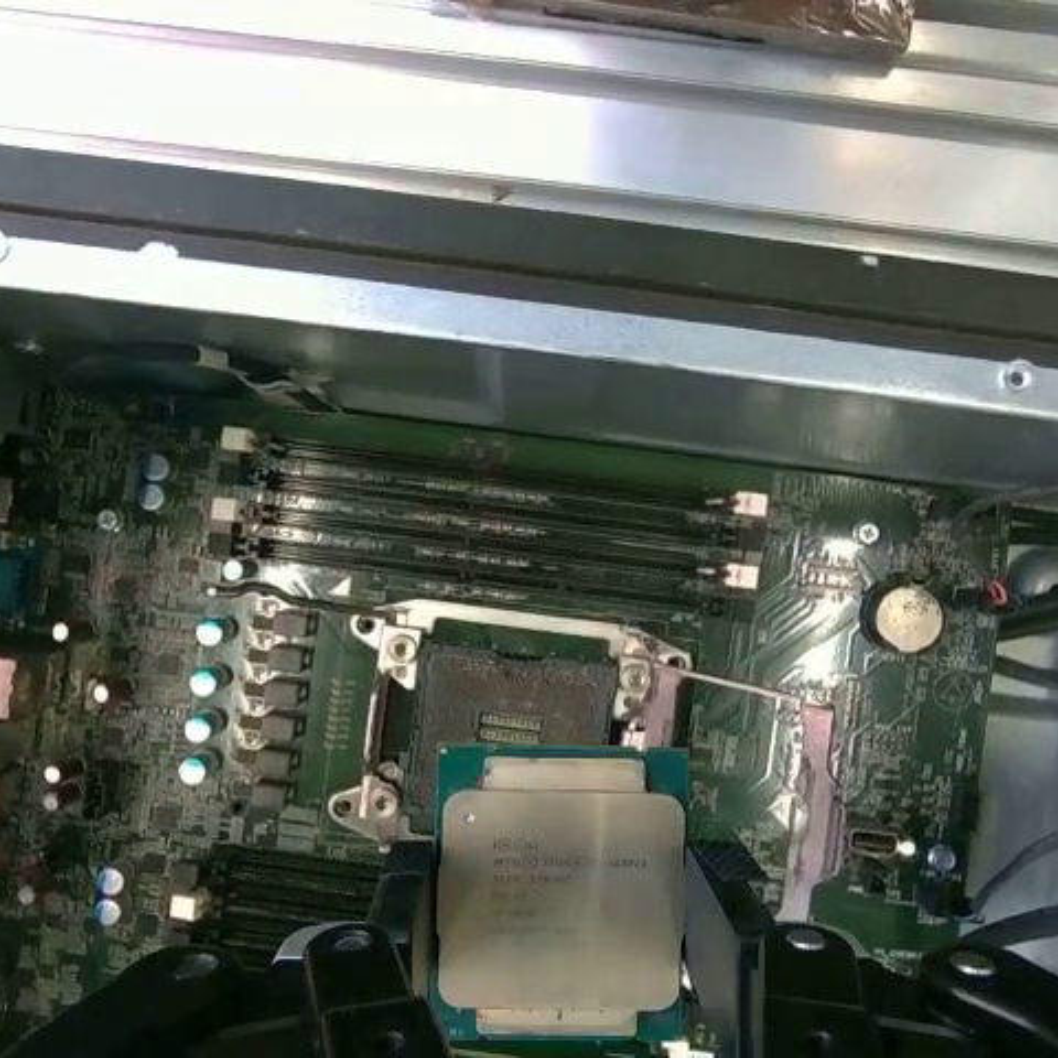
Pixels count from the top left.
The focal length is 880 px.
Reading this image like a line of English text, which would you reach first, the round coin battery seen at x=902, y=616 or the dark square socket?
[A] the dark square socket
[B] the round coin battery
A

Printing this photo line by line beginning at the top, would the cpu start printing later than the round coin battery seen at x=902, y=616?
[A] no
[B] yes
B

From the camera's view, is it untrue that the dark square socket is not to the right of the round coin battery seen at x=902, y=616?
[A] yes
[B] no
B

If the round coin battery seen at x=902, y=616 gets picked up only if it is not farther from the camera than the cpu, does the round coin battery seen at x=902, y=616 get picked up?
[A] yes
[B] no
B

